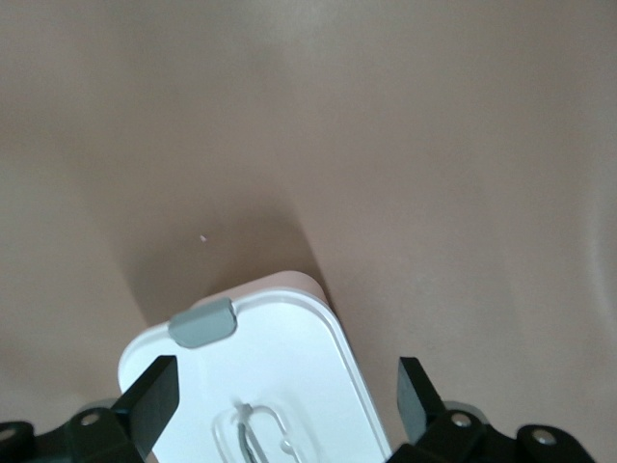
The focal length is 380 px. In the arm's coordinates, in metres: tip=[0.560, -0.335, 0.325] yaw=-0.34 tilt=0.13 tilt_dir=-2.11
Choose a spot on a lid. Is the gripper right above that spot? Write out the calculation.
Lid: pixel (273, 390)
Going straight down, the gripper lands at: (310, 228)
Error right in the picture ≈ -0.035 m
Error up in the picture ≈ -0.130 m
Picture right, in the arm's axes = (cos(yaw), sin(yaw)) = (cos(-0.34), sin(-0.34)) = (0.943, -0.333)
Picture up, in the arm's axes = (-sin(yaw), cos(yaw)) = (0.333, 0.943)
Move = error right * picture right + error up * picture up = -0.035 * (0.943, -0.333) + (-0.130) * (0.333, 0.943) = (-0.076, -0.111) m
Goal = tip + move = (0.560, -0.335) + (-0.076, -0.111) = (0.484, -0.446) m
Distance to move = sqrt((-0.076)^2 + (-0.111)^2) = 0.135 m
Lined up (within 0.02 m)? 0.135 >= 0.02, so no
